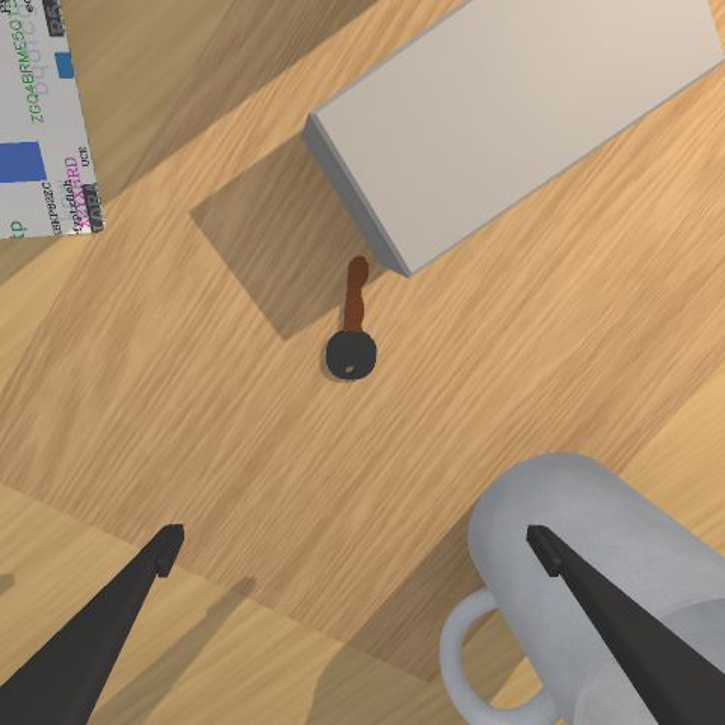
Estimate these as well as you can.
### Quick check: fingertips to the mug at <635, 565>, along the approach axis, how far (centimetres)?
2.3 centimetres

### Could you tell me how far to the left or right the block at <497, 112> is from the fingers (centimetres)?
4.4 centimetres to the right

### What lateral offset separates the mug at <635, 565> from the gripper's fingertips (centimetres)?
9.8 centimetres to the right

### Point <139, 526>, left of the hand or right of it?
left

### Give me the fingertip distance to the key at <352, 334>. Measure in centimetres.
9.2 centimetres

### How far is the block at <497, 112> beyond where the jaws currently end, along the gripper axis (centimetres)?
4.4 centimetres

